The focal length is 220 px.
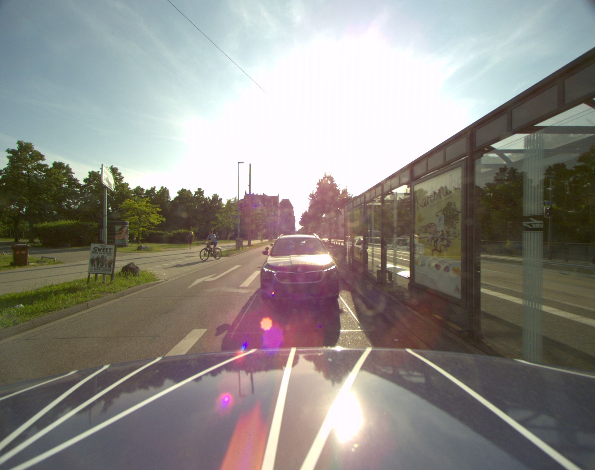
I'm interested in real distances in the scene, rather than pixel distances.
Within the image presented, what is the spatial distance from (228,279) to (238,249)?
44.9 feet

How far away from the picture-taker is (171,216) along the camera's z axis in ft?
155

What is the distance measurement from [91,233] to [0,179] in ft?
61.3

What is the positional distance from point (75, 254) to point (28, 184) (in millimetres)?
24473

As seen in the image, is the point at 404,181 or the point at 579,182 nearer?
the point at 404,181

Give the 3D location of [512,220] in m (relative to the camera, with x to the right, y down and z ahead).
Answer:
(21.67, -1.40, 22.79)

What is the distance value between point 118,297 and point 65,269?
624cm

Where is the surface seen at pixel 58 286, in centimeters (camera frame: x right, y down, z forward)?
(-741, 158, 679)

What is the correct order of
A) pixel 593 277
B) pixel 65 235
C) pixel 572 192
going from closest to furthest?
pixel 593 277, pixel 572 192, pixel 65 235

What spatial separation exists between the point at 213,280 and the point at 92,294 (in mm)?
3350

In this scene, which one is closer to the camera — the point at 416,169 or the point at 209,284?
the point at 416,169

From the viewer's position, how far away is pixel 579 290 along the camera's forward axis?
7132 millimetres

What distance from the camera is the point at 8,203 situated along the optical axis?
95.3 ft

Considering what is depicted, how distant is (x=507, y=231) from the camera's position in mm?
22733

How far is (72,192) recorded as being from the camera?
38.7m

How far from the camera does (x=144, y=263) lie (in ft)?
39.4

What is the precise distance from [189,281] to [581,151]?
32.2 ft

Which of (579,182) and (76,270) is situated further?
(579,182)

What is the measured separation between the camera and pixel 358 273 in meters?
7.39

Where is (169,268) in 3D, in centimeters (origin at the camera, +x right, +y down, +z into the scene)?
(-630, 164, 1091)

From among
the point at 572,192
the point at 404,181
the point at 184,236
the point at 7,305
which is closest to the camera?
the point at 404,181

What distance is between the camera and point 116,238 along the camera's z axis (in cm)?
2101

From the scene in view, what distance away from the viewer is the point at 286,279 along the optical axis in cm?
436
